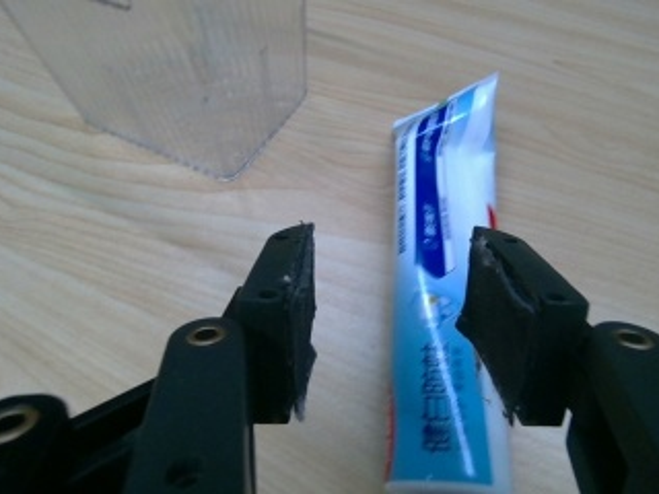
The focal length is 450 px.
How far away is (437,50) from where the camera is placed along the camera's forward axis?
0.278 meters

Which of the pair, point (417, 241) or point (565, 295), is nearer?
point (565, 295)

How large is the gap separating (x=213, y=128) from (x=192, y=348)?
14.5cm

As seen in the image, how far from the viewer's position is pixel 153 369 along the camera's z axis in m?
0.175

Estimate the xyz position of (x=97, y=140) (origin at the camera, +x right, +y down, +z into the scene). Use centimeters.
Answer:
(-12.1, -5.6, 24.2)

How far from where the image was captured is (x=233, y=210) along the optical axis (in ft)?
0.702

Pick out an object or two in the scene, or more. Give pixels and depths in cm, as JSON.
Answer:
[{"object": "toothpaste tube", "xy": [445, 299], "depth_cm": 14.7}]

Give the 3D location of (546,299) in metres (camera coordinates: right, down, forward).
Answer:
(0.035, 0.009, 0.070)

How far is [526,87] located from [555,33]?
0.208 ft

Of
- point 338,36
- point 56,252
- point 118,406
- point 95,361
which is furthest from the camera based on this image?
point 338,36

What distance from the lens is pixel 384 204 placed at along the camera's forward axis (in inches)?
8.40

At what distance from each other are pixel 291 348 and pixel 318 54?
0.244 m

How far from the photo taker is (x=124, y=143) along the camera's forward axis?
0.241 metres

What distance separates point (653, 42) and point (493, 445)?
0.973 feet

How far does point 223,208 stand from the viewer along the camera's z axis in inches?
8.47

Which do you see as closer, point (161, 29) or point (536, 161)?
point (161, 29)

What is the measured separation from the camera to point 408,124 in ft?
0.680

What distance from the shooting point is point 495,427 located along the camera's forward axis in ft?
0.419
